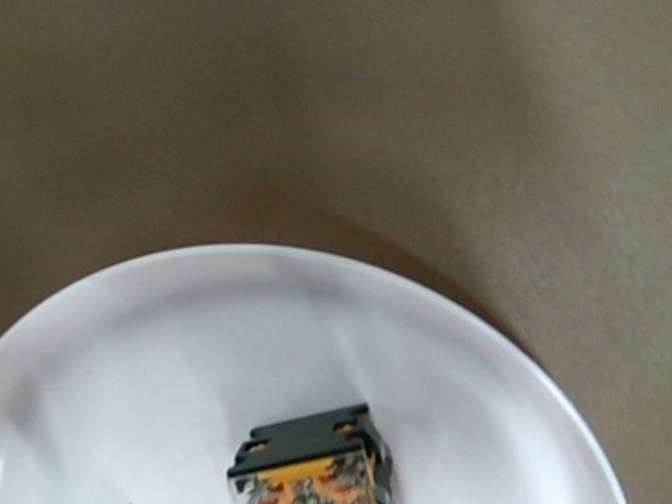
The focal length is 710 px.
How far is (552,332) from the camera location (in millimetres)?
172

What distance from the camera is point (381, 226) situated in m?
0.170

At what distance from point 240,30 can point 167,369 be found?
0.083m

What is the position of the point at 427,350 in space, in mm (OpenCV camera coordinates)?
(21, 23, 165)

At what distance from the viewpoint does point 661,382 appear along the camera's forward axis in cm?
17.1

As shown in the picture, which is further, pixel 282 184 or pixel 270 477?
pixel 282 184

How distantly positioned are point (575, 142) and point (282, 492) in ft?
0.328

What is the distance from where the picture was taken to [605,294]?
0.169m

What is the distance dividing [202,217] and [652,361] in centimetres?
11.2

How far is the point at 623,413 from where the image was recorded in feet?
0.568

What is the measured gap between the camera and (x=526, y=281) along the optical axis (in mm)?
170

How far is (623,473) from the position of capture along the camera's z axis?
176mm

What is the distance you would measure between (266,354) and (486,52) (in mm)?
84

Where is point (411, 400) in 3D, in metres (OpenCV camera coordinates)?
(0.018, 0.036, 0.169)

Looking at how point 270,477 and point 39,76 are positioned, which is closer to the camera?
point 270,477

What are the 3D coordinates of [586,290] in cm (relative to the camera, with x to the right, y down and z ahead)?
(5.7, 0.9, 16.9)

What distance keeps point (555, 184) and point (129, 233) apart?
10.2cm

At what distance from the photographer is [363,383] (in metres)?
0.170

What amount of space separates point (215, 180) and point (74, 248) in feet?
0.137

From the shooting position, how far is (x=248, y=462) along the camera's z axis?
155 millimetres
